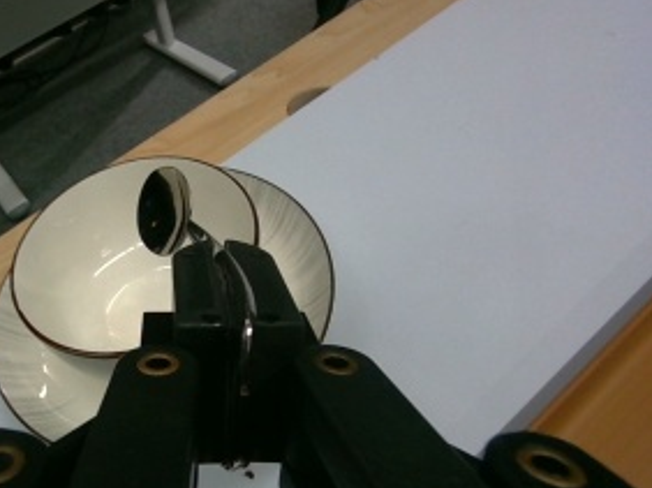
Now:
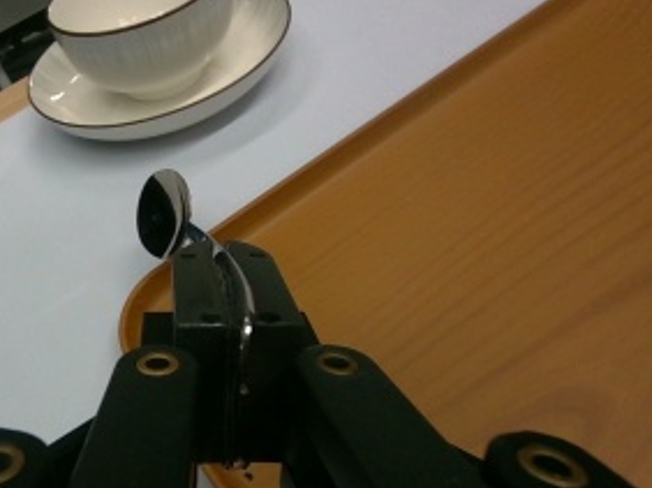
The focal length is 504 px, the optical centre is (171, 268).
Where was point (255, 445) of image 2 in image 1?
on the gripper
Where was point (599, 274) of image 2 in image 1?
out of view
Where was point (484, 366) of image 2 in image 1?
out of view
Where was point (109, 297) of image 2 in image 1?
out of view
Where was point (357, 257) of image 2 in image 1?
out of view
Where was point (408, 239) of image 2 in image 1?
out of view
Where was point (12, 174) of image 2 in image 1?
out of view
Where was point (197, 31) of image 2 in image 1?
hidden
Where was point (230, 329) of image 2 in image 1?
on the gripper
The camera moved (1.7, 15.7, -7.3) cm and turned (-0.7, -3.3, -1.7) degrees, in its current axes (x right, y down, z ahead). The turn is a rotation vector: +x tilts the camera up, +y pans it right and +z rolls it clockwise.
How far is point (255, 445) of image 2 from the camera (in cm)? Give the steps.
Same point in image 1: it moves with the camera, so can't triangulate
Depth ≈ 8.4 cm
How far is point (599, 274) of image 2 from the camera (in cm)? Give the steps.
Same point in image 1: out of view, so can't triangulate
Depth ≈ 18.4 cm
